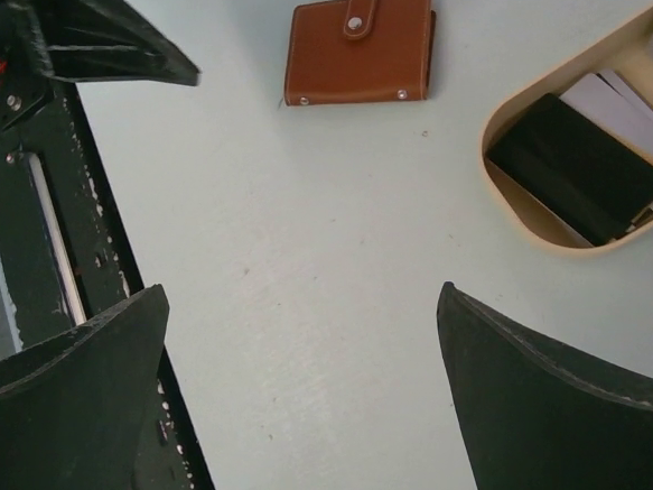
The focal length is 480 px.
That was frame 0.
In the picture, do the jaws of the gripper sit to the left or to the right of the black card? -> left
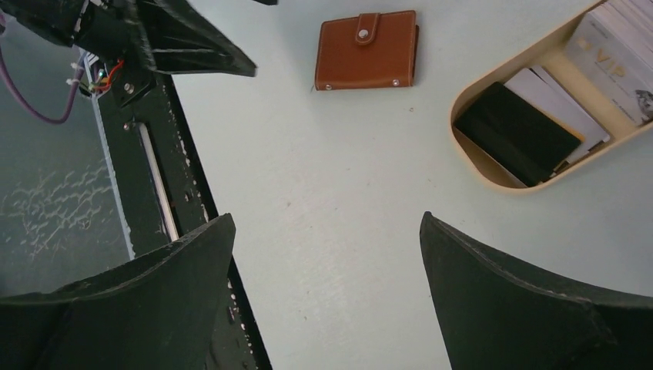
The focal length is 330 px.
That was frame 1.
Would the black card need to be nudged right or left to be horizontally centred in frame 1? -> left
